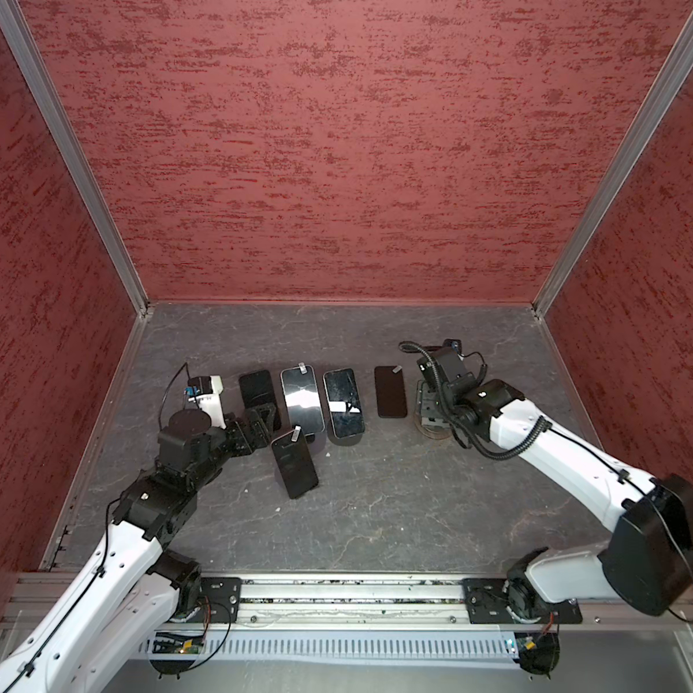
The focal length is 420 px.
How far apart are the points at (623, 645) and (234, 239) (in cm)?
115.3
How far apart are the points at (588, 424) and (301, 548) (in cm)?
76.8
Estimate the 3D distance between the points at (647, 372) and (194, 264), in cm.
110.7
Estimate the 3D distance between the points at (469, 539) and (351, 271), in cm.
71.6
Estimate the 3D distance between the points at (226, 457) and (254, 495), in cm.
26.3
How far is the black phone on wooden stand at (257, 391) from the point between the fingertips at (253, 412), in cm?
14.3
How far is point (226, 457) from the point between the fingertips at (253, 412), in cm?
12.9
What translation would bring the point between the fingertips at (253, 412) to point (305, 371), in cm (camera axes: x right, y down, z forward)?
9.1, -6.8, 13.0
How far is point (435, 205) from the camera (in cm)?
100.8
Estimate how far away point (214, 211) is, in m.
1.024
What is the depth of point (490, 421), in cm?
57.2
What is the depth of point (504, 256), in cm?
113.8
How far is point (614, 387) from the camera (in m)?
0.965
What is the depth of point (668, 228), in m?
0.818
